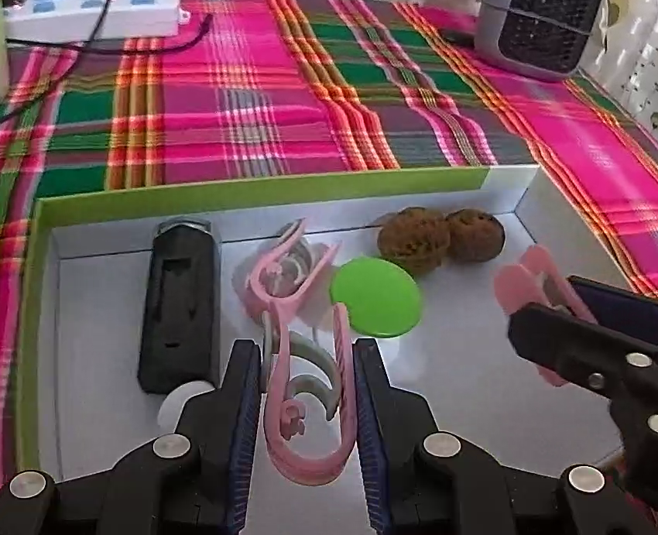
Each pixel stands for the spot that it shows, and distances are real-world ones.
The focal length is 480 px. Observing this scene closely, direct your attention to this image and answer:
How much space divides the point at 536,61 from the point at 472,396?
1.115 feet

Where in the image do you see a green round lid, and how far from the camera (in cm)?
(376,303), 16.2 cm

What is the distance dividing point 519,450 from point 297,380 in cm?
10.6

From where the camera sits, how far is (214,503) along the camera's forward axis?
0.234 ft

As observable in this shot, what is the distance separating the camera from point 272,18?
0.373 metres

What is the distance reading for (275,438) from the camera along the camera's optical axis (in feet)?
0.351

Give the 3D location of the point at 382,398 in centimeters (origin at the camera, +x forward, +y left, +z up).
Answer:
(9.5, -1.1, -2.7)

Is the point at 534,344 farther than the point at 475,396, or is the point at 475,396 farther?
the point at 475,396

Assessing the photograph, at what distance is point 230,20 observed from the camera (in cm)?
35.8

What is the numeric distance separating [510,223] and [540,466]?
0.443 feet

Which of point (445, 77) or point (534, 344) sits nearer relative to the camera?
point (534, 344)

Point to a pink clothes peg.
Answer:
(304, 404)

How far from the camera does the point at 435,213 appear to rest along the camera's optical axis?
0.661 ft

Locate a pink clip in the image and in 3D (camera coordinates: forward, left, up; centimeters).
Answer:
(283, 265), at (18.3, 1.7, 0.1)

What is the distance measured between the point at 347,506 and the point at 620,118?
0.453 metres

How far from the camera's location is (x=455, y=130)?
0.297m

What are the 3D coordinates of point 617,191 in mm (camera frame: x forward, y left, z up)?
(304, -215, 52)

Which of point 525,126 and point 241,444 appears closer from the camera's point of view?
point 241,444

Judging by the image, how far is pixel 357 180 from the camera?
0.653ft

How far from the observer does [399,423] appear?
3.47 inches
